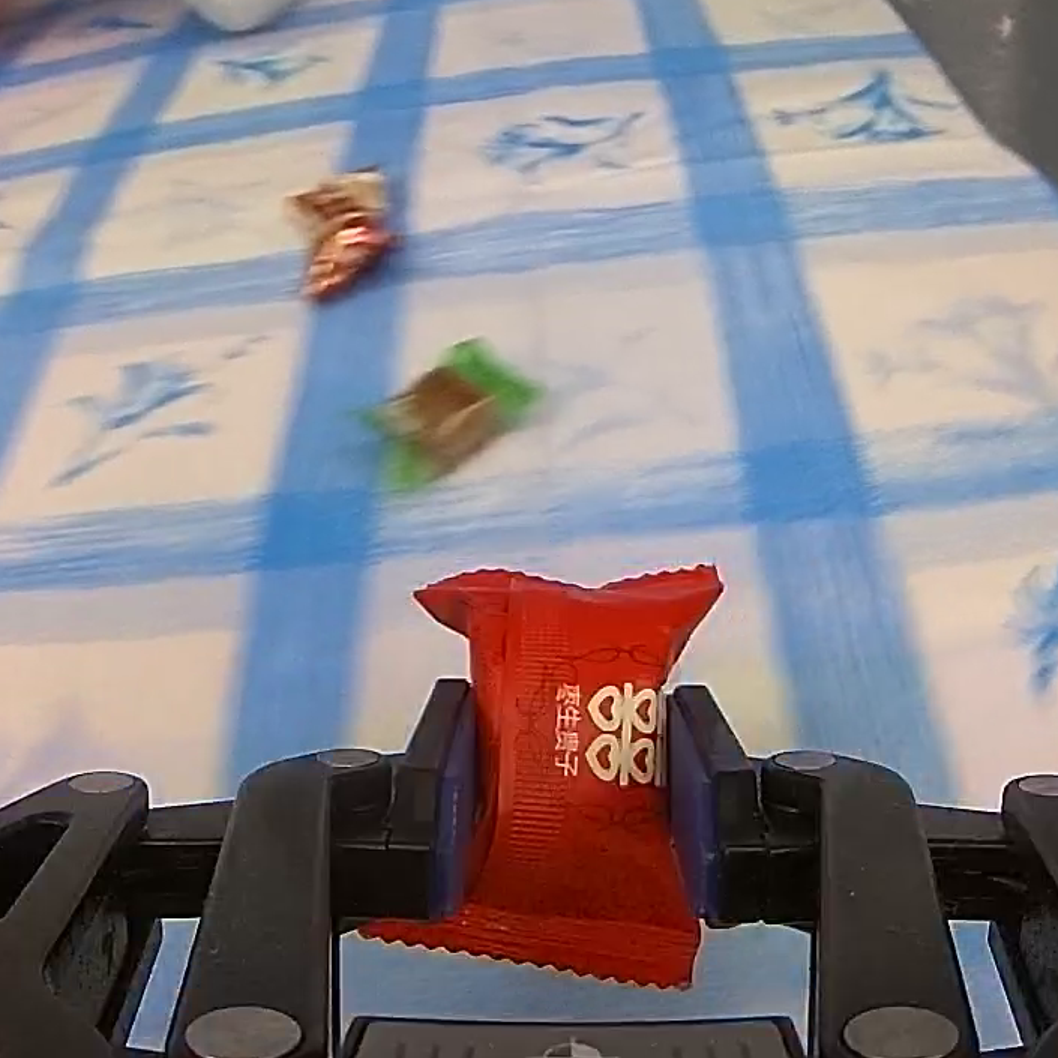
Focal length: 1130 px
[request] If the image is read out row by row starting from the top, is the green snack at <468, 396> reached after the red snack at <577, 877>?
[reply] no
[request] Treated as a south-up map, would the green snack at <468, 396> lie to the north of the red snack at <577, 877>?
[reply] no
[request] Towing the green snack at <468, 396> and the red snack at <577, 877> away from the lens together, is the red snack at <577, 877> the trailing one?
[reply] yes
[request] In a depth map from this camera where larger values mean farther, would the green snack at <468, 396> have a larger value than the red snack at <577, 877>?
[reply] yes
